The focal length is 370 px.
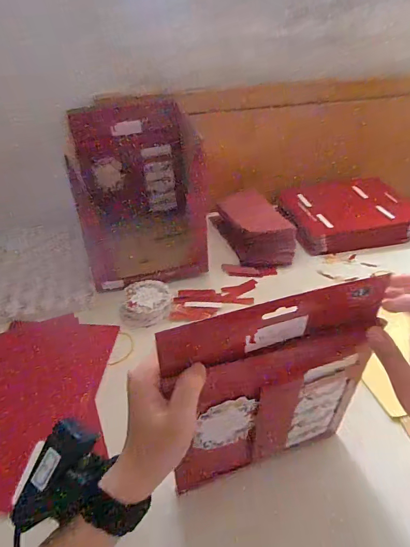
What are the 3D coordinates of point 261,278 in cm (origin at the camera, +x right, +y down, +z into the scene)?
(10.1, 1.0, 66.4)

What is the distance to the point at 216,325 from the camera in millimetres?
283

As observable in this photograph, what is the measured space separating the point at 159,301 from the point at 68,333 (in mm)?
141

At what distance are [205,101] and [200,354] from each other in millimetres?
634

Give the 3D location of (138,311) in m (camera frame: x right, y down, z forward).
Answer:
(-0.101, 0.057, 0.558)

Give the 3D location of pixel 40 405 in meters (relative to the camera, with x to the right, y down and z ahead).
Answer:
(-0.175, 0.140, 0.393)

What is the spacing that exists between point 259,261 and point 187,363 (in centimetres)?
44.9

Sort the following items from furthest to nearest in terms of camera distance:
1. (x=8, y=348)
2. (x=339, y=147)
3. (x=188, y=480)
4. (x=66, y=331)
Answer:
(x=339, y=147)
(x=66, y=331)
(x=8, y=348)
(x=188, y=480)

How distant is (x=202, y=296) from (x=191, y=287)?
30 millimetres

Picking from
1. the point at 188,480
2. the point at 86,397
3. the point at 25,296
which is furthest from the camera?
the point at 25,296

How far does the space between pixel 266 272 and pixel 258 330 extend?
39.5 cm

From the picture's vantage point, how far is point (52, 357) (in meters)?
0.47

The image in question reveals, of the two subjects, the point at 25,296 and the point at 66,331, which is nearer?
the point at 66,331

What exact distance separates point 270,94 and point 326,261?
399 millimetres

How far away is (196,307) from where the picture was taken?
59.9cm

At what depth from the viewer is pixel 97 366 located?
0.46 meters

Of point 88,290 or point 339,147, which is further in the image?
point 339,147

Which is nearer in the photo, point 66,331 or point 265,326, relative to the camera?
point 265,326

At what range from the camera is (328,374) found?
1.086ft

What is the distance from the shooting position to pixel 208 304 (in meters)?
0.60

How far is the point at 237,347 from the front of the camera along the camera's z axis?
0.29 metres

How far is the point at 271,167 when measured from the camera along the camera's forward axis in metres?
0.85

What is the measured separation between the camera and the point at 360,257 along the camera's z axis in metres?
0.73
